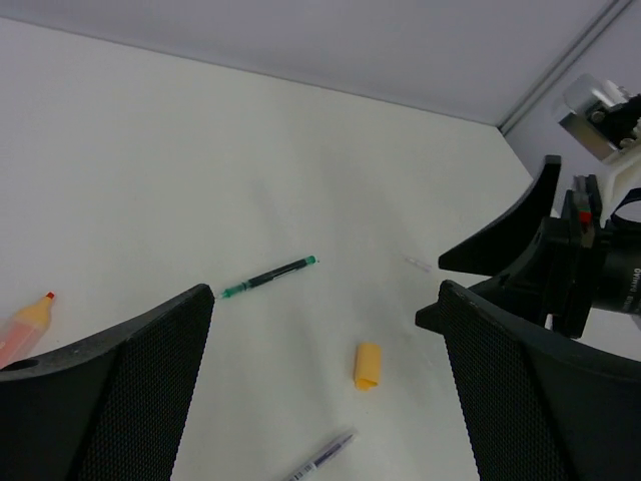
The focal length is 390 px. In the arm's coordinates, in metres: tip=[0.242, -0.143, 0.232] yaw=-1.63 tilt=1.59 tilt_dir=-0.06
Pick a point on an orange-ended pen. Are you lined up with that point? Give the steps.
Orange-ended pen: pixel (27, 325)
Where the gripper would land if lowered straight down: (209, 436)
Error right in the picture ≈ -0.150 m
Error up in the picture ≈ 0.060 m
Picture right, in the arm's axes = (cos(yaw), sin(yaw)) = (cos(-1.63), sin(-1.63)) = (-0.059, -0.998)
Picture up, in the arm's axes = (-sin(yaw), cos(yaw)) = (0.998, -0.059)
Move = error right × picture right + error up × picture up = -0.150 × (-0.059, -0.998) + 0.060 × (0.998, -0.059) = (0.069, 0.146) m
Goal = tip + move = (0.242, -0.143) + (0.069, 0.146) = (0.311, 0.003) m
Distance to move = √(0.069² + 0.146²) = 0.161 m
Lined up (within 0.02 m)? 0.161 ≥ 0.02, so no
